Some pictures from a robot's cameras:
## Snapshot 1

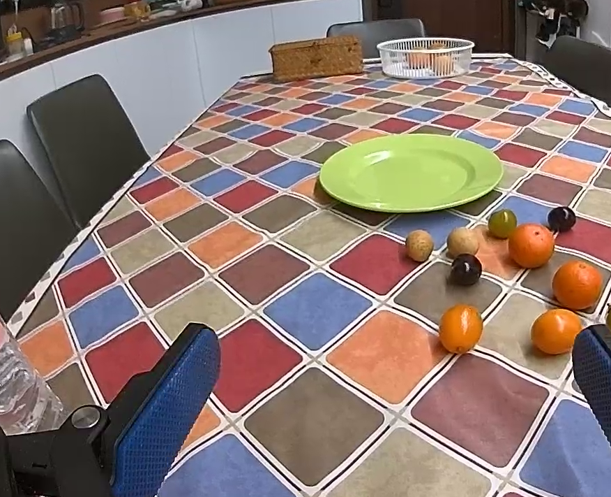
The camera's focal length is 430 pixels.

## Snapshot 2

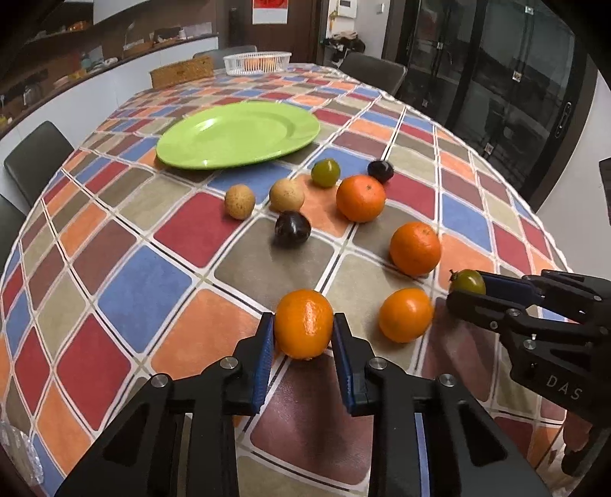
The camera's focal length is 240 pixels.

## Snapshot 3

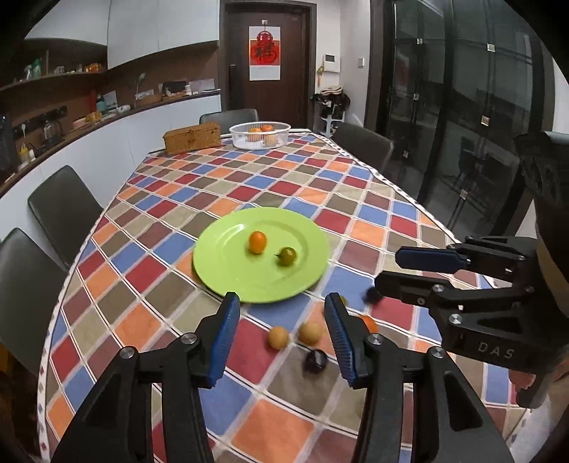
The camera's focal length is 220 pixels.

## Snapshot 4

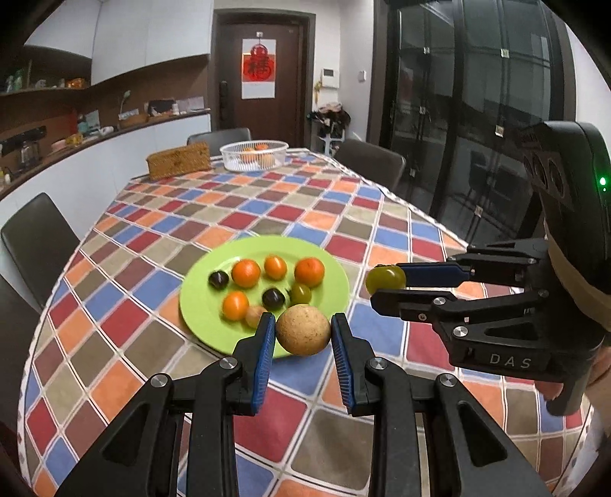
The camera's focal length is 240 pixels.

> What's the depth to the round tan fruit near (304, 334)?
11.0 cm
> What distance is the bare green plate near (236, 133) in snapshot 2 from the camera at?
28.1 cm
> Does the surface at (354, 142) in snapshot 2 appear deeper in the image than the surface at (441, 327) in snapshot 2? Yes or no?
yes
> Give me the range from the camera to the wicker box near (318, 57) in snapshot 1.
109.0 cm
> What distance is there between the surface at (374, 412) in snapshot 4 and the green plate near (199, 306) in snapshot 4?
25.0 cm
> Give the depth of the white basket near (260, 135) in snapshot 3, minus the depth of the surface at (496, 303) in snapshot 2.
65.8 cm
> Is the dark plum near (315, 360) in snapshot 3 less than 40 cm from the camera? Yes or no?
yes
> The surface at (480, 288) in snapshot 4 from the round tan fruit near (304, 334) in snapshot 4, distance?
38.0 cm
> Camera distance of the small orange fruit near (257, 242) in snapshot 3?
35.0 cm
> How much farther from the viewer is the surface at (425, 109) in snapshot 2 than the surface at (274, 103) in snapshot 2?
98.0 cm
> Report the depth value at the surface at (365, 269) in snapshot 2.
16.6 cm
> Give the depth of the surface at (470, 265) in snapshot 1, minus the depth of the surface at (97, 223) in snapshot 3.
-12.1 cm
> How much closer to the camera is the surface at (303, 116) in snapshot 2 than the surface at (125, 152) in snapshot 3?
112.0 cm
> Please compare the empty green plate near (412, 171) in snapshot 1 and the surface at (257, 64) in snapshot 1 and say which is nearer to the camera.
the empty green plate near (412, 171) in snapshot 1
